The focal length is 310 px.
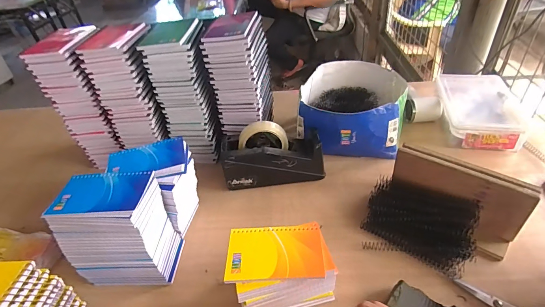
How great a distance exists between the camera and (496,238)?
506 millimetres

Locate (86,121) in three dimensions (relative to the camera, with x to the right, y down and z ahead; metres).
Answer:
(-0.419, -0.072, 0.693)

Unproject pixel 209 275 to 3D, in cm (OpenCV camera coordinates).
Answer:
(-10.6, 20.4, 51.5)

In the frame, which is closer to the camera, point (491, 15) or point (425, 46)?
point (491, 15)

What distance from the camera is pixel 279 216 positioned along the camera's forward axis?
23.64 inches

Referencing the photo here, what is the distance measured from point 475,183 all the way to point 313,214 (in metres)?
0.277

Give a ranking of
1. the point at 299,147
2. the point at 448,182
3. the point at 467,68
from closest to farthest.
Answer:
the point at 448,182 < the point at 299,147 < the point at 467,68

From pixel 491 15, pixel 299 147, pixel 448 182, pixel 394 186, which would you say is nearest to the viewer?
pixel 448 182

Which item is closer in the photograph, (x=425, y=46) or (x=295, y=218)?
(x=295, y=218)

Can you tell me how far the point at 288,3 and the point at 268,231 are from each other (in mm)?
2587

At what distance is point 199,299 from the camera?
1.599 feet

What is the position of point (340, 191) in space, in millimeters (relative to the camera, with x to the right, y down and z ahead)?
(143, 79, 642)

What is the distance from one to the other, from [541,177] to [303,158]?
0.477 meters

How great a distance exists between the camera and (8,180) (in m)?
0.808

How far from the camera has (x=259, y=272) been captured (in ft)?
1.361

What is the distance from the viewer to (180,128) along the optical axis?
70.8 cm

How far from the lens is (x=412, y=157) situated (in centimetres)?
53.8

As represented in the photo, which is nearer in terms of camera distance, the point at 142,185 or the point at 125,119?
the point at 142,185

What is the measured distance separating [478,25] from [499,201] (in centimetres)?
67.4

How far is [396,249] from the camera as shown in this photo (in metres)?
0.516

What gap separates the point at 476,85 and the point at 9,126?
139.4cm

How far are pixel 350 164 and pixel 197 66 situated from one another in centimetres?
39.6

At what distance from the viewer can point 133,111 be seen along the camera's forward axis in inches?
26.00
